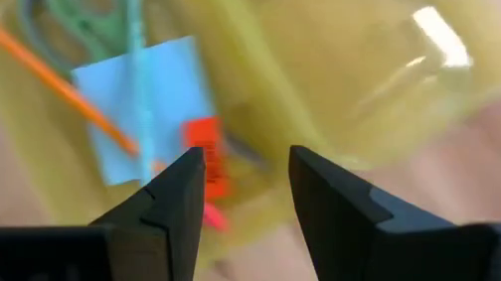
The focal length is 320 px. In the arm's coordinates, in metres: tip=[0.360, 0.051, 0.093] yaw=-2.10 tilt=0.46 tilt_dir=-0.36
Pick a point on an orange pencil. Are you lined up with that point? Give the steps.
Orange pencil: pixel (56, 82)
Spot straight below the gripper: (248, 147)
Error right in the picture: about -0.122 m
Error up in the picture: about 0.040 m
Picture right, in the arm's axes = (cos(yaw), sin(yaw)) = (cos(-2.10), sin(-2.10)) = (-0.505, -0.863)
Picture up, in the arm's axes = (-sin(yaw), cos(yaw)) = (0.863, -0.505)
Move = error right * picture right + error up * picture up = -0.122 * (-0.505, -0.863) + 0.040 * (0.863, -0.505) = (0.096, 0.085) m
Target = tip + move = (0.360, 0.051) + (0.096, 0.085) = (0.456, 0.136) m
Distance to move = sqrt(0.096^2 + 0.085^2) = 0.128 m
Lined up (within 0.02 m)? 0.128 >= 0.02, so no
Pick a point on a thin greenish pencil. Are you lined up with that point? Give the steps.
Thin greenish pencil: pixel (135, 54)
Spot straight below the gripper: (248, 147)
Error right in the picture: about -0.069 m
Error up in the picture: about 0.057 m
Picture right, in the arm's axes = (cos(yaw), sin(yaw)) = (cos(-2.10), sin(-2.10)) = (-0.505, -0.863)
Picture up, in the arm's axes = (-sin(yaw), cos(yaw)) = (0.863, -0.505)
Move = error right * picture right + error up * picture up = -0.069 * (-0.505, -0.863) + 0.057 * (0.863, -0.505) = (0.084, 0.031) m
Target = tip + move = (0.360, 0.051) + (0.084, 0.031) = (0.444, 0.082) m
Distance to move = sqrt(0.084^2 + 0.031^2) = 0.090 m
Lined up (within 0.02 m)? 0.090 >= 0.02, so no
